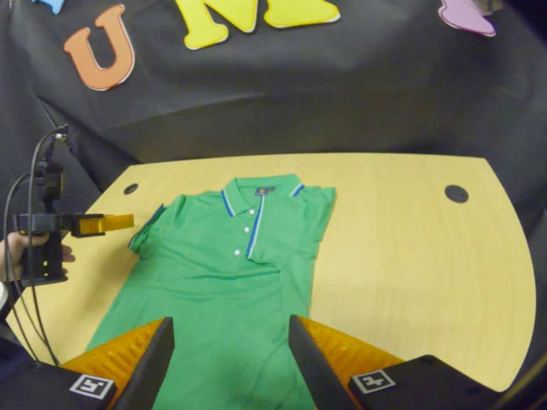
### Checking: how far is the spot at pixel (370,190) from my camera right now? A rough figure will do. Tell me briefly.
It's 47 centimetres away.

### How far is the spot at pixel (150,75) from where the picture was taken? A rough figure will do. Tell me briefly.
About 52 centimetres.

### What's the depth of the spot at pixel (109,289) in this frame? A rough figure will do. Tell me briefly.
I'd say 38 centimetres.

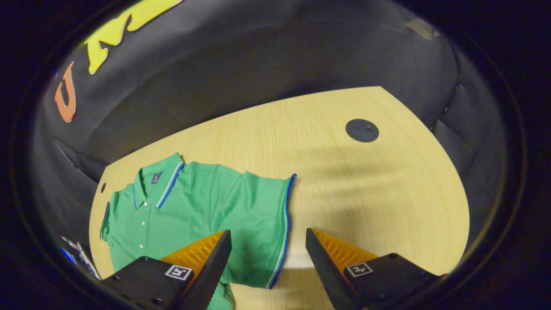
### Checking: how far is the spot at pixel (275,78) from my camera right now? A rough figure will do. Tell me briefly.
It's 29 centimetres away.

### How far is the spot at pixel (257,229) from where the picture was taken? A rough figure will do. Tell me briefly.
About 16 centimetres.

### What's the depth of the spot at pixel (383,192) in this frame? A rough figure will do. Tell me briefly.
I'd say 15 centimetres.

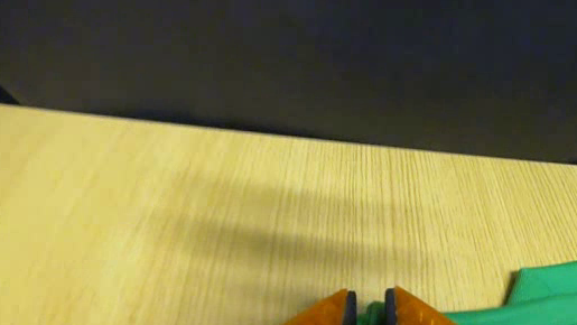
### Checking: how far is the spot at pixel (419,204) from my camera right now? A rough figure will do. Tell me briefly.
It's 21 centimetres away.

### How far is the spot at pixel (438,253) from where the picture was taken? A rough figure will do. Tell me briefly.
About 18 centimetres.

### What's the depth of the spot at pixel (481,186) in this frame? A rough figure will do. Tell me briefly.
I'd say 22 centimetres.

